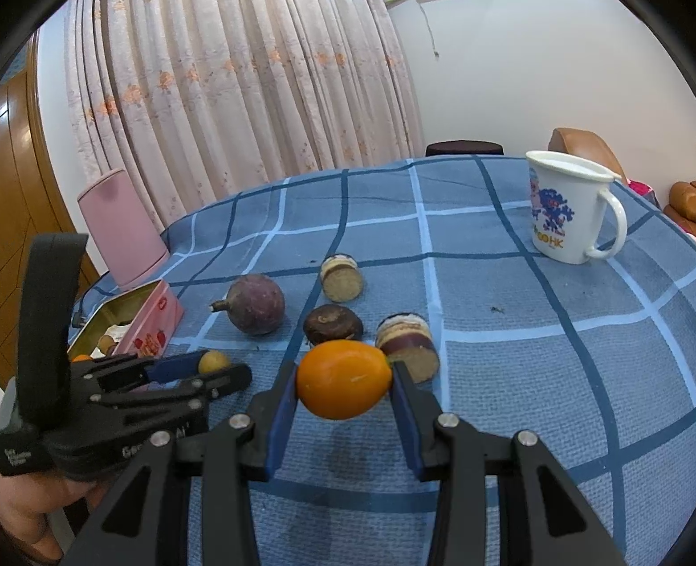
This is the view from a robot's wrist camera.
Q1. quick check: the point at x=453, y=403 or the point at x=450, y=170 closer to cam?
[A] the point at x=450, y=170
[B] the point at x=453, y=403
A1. B

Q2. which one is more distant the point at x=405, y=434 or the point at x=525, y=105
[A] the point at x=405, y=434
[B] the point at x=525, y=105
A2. B

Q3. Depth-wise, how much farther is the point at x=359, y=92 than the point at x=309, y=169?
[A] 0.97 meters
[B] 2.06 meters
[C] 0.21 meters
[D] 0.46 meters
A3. C

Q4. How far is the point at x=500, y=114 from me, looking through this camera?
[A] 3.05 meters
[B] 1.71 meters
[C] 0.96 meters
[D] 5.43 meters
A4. B

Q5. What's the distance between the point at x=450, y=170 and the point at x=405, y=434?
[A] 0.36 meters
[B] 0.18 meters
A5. A

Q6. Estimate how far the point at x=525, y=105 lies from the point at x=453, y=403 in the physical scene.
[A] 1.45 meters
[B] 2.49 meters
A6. B

